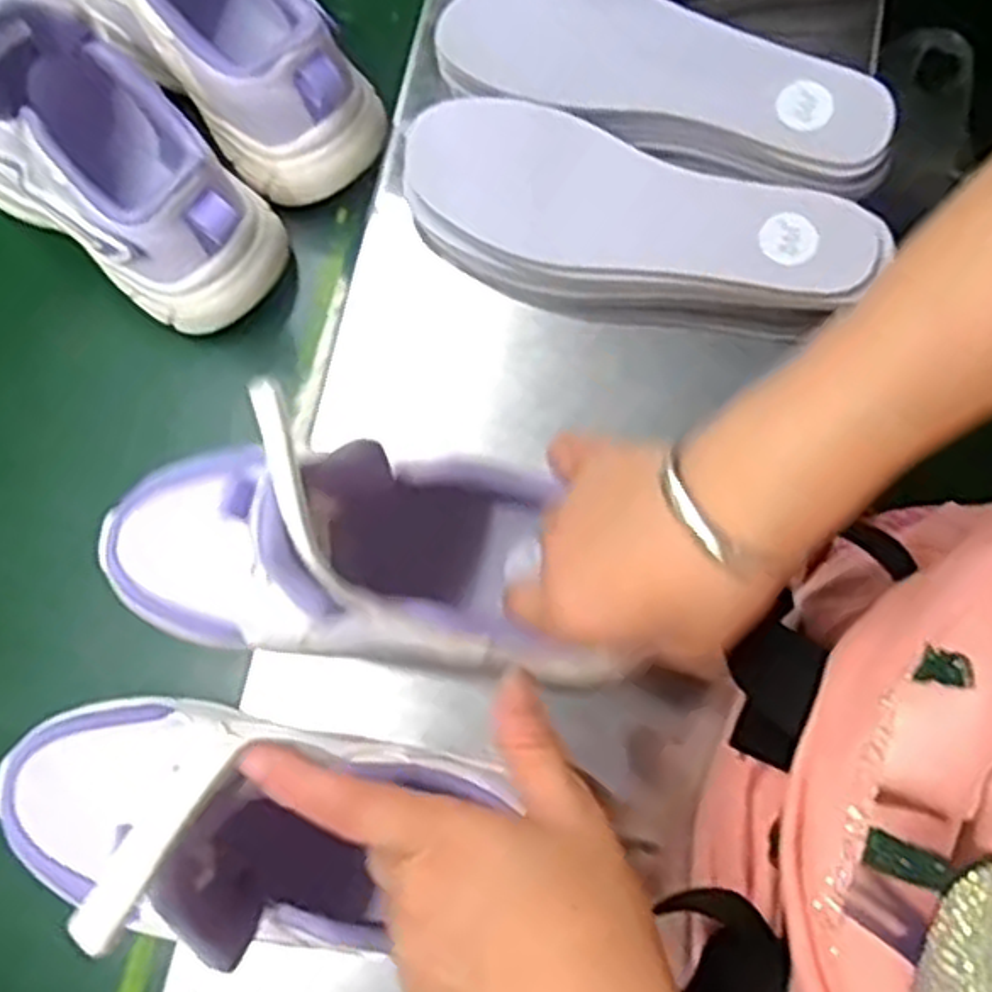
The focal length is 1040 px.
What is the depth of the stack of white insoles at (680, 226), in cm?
50.2
